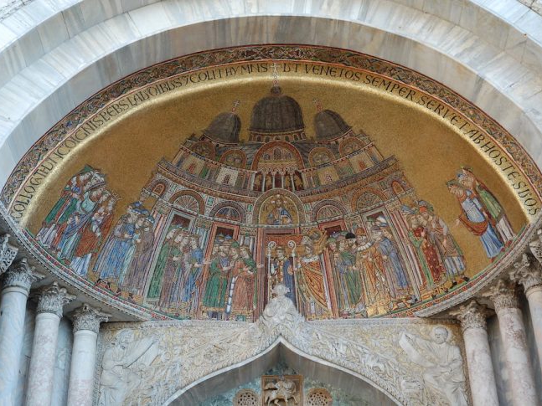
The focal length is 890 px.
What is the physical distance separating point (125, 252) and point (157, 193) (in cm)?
85

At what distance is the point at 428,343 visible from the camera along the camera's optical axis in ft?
36.6

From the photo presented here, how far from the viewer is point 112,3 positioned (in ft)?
34.0

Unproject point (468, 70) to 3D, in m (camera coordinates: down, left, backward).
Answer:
(-1.52, -2.27, -10.15)

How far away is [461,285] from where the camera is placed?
35.9 feet

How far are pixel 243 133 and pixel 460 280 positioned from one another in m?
3.33

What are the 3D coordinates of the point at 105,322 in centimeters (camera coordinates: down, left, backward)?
(153, 211, -1133)

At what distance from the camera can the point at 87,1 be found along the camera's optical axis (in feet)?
33.3

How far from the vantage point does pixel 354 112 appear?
36.5 feet

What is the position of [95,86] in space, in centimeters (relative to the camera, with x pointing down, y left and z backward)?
(-135, 204, -1032)

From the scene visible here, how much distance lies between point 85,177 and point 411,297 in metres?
4.38

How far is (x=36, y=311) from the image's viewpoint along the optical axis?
1048cm

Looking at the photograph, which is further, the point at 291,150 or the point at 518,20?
the point at 291,150

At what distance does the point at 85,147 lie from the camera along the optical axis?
34.3 feet

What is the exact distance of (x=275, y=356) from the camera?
37.3ft

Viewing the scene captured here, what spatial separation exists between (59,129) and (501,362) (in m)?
5.95

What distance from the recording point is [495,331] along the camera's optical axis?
35.9ft

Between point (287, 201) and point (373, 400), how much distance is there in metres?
2.84

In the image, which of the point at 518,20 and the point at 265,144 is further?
the point at 265,144

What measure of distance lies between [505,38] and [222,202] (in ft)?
13.8
